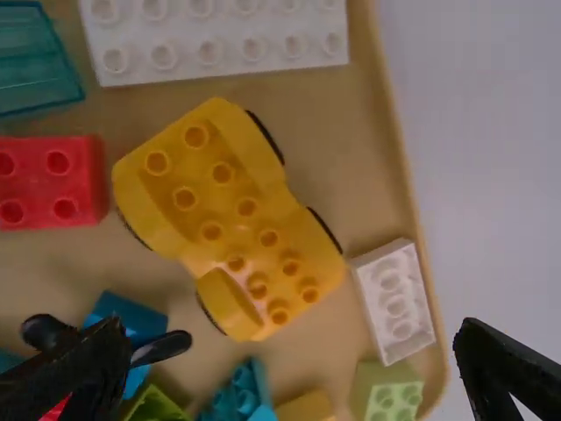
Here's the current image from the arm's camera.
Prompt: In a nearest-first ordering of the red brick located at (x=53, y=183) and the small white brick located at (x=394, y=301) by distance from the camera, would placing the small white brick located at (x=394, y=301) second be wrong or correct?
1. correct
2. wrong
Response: 1.

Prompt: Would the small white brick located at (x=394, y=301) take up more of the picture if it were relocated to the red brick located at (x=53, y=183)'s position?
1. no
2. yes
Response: 2.

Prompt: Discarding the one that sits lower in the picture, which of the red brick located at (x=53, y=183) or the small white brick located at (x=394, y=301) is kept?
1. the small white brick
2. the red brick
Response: 2.

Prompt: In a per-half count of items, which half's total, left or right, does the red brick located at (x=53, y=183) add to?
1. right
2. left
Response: 2.

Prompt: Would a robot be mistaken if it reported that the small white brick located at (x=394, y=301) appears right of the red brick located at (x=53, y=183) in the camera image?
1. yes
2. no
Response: 2.

